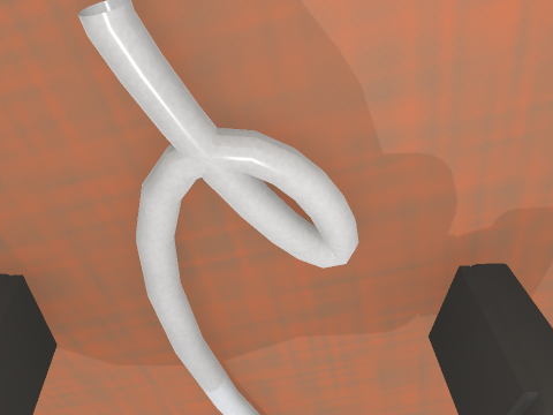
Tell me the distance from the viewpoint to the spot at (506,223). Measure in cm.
Close to 8.9 cm.
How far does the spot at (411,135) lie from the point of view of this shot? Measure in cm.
Somewhere near 7.4 cm.
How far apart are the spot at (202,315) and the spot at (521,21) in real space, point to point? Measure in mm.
They're about 79 mm apart.
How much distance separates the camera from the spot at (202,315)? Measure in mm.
It's 98 mm away.
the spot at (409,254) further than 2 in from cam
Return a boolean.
True
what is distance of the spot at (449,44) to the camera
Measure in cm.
About 6.5 cm.
